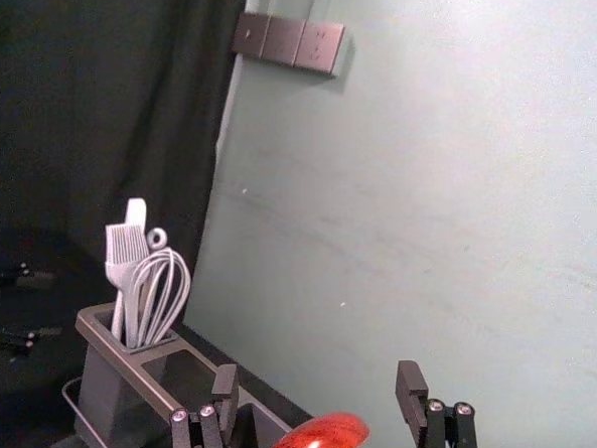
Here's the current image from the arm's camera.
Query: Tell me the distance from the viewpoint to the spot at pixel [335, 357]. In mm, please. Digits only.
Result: 842
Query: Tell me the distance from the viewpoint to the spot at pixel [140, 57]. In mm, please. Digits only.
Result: 796
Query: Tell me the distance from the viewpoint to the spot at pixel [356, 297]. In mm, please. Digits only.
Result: 809
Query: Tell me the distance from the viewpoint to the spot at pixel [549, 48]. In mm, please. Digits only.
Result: 616
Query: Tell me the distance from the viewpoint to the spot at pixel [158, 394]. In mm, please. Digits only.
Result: 271
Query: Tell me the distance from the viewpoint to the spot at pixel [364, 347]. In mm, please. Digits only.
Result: 807
